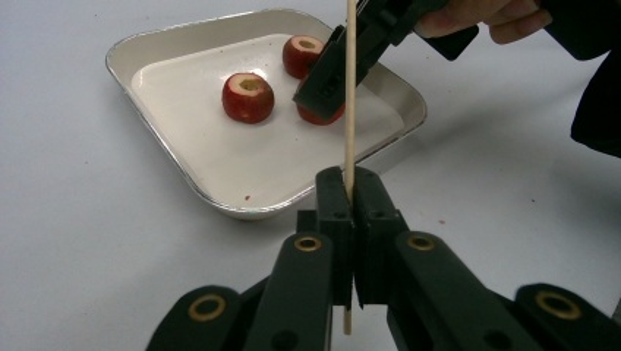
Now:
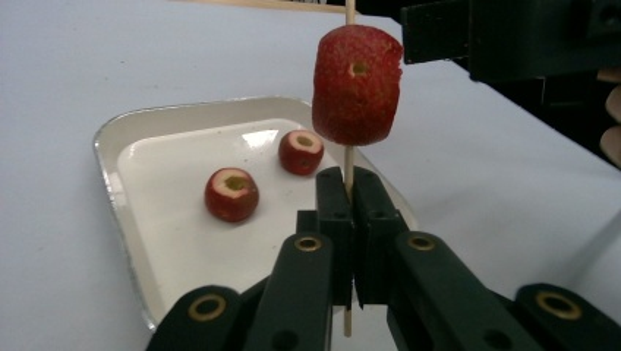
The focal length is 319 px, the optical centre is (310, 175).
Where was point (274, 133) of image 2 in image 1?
[275, 47]
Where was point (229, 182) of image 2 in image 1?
[243, 85]
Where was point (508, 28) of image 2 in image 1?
moved
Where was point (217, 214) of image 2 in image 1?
[238, 117]
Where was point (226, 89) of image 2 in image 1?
[218, 13]
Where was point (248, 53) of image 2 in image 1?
out of view
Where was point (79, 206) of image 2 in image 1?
[109, 126]
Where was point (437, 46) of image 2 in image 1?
moved
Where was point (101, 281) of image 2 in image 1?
[149, 181]
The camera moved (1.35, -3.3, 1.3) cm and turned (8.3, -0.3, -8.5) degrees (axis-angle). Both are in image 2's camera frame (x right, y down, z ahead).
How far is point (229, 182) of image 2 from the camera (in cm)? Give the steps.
In image 1: (243, 85)
Lens distortion: small
Without the rotation = (243, 85) rotated by (-8.3, 0.3, 8.5) degrees = (257, 125)
Parallax in y = 125 - 182 = -57 px
Pixels from centre = 125 - 175 = -50 px
Depth = (focal length * move down - pixels from centre * move ahead) / parallax = (319 * (-3.3) - (-50) * 1.3) / (-57) = (-1052.7 - (-65)) / (-57) = -987.7 / (-57) = 17.3 cm
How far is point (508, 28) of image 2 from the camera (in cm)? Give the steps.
In image 1: it moved, so can't triangulate
Depth by eye: about 7.1 cm
